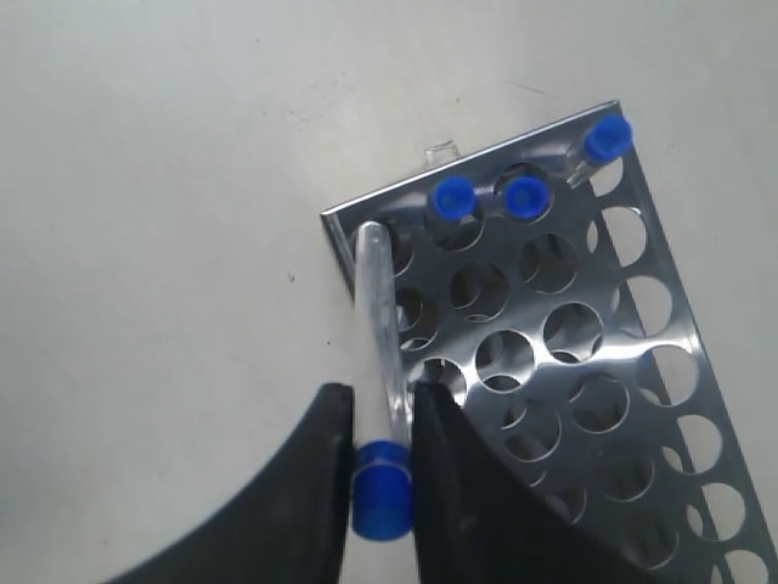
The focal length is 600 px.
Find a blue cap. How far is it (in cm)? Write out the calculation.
Pixel: (609, 139)
Opposite edges: (593, 126), (622, 154)
Size in pixels = sqrt((622 - 593)**2 + (154 - 126)**2) = 40 px
Real size ~ 1.1 cm
Distance = focal length * real size / size in pixels = 600 * 1.1 / 40 = 16.5 cm
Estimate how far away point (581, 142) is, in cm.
18.1
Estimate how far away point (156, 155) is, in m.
0.273
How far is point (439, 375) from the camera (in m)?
0.207
